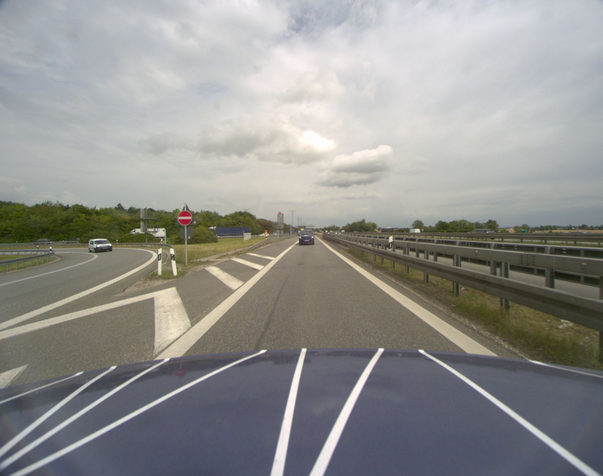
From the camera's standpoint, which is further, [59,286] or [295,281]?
[59,286]

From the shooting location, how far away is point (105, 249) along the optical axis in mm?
30738

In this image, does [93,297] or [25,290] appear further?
[25,290]

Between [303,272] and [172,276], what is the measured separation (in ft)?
17.5

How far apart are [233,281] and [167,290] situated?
6.37 feet

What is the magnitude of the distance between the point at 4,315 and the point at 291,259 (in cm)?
1038

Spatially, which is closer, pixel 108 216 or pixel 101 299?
pixel 101 299

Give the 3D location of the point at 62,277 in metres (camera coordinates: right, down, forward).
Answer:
(-11.44, 1.88, 11.12)

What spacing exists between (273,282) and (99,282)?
6965 mm

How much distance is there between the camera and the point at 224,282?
7.94 metres

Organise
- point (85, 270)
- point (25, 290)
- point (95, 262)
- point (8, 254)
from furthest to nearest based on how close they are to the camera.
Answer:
point (8, 254) > point (95, 262) > point (85, 270) > point (25, 290)

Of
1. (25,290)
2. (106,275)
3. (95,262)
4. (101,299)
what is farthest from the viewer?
(95,262)

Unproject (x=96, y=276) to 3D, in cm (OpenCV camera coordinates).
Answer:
(-956, 177, 1080)

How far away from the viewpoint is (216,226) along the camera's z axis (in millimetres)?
76756

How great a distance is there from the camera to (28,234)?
63.1 metres

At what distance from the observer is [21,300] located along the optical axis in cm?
687

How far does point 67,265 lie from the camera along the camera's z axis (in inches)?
663

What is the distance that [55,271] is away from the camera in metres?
14.0

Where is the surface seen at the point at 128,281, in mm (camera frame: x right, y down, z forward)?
(-6562, 1641, 8790)

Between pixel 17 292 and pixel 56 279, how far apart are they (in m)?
3.01

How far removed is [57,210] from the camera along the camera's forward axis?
69.7m

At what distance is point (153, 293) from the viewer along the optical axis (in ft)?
22.2

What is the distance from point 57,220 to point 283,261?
8912 cm
